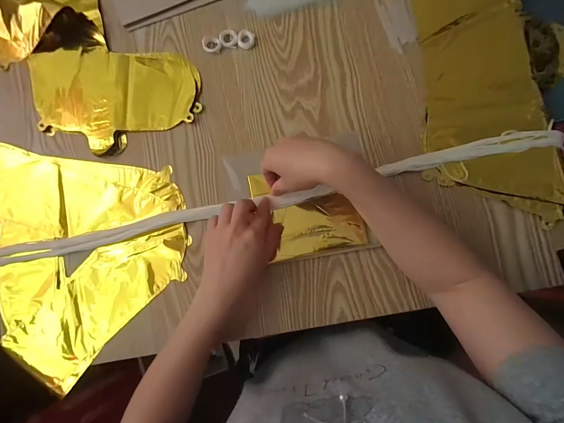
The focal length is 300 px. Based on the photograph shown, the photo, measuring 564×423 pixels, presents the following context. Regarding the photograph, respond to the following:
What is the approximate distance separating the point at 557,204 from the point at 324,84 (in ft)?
1.119

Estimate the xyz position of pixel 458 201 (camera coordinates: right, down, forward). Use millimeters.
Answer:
(234, -13, 405)

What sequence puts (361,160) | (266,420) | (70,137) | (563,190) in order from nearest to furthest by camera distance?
(266,420)
(361,160)
(563,190)
(70,137)

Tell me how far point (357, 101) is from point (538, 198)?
26.8 centimetres

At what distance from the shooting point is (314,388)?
0.280m

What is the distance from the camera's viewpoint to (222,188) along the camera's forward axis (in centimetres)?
43.7

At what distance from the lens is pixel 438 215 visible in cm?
40.3

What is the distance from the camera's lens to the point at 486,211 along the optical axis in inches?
15.73

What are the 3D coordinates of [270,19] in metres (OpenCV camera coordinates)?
(-0.017, -0.289, 0.468)

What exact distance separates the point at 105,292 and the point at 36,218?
15.9 cm

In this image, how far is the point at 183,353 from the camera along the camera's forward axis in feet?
1.109

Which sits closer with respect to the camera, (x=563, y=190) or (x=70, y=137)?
(x=563, y=190)

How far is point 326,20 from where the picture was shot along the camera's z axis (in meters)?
0.459

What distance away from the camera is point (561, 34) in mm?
438

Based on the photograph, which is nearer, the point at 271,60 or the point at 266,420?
the point at 266,420

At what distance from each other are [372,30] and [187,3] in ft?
0.950

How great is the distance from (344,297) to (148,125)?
0.375 m

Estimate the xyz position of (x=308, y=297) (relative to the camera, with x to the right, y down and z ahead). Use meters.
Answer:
(0.035, 0.115, 0.402)

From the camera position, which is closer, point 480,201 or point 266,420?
point 266,420

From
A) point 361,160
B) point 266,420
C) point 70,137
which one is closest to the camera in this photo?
point 266,420

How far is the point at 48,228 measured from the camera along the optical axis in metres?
0.450

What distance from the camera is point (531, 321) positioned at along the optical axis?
264 mm

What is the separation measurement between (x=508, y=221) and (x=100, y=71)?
62.1 centimetres
